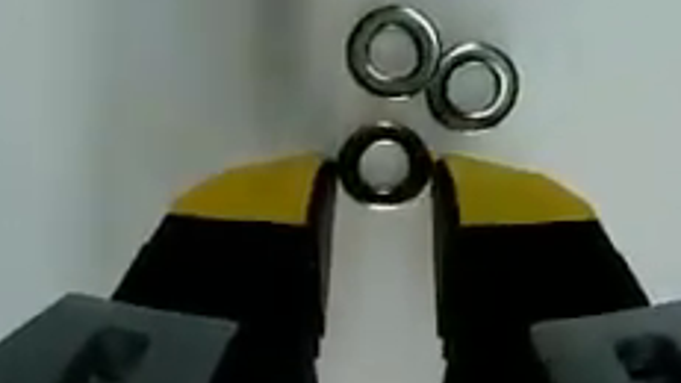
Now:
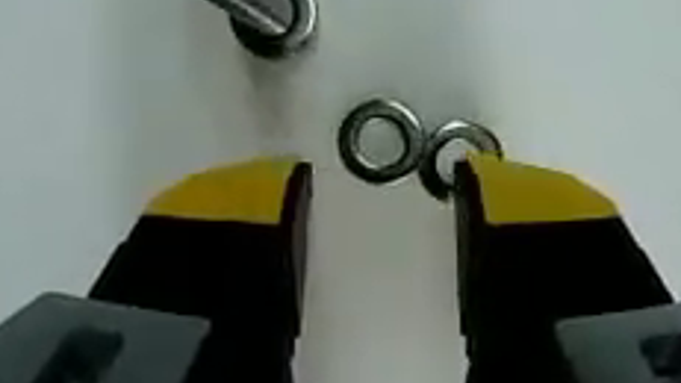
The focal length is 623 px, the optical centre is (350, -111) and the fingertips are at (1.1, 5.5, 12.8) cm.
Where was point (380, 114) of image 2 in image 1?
[397, 21]
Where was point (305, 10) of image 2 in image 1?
out of view
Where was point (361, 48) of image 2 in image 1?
out of view
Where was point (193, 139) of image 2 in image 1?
[200, 30]
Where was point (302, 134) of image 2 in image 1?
[314, 31]
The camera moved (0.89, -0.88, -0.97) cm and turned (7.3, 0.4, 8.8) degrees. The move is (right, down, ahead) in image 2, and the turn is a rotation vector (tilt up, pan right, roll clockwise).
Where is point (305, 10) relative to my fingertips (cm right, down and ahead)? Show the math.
Match in image 1: out of view, so can't triangulate
Depth by eye ≈ 13.6 cm
Right of the camera = (x - centre x) × depth / focal length = (305 - 350) × 13.6 / 623 = -1.0 cm
Down from the camera = (y - centre y) × depth / focal length = (10 - (-111)) × 13.6 / 623 = 2.6 cm
Offset = (right, down, depth) - fingertips = (-1.0, 2.6, 13.6) - (1.1, 5.5, 12.8) = (-2.1, -2.9, 0.8) cm
Between the fingers? no
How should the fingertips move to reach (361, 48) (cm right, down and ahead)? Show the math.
Match in image 1: out of view, so can't triangulate
Depth by eye ≈ 14.1 cm
Right of the camera = (x - centre x) × depth / focal length = (361 - 350) × 14.1 / 623 = 0.2 cm
Down from the camera = (y - centre y) × depth / focal length = (48 - (-111)) × 14.1 / 623 = 3.6 cm
Offset = (right, down, depth) - fingertips = (0.2, 3.6, 14.1) - (1.1, 5.5, 12.8) = (-0.9, -1.9, 1.3) cm
Between the fingers? no
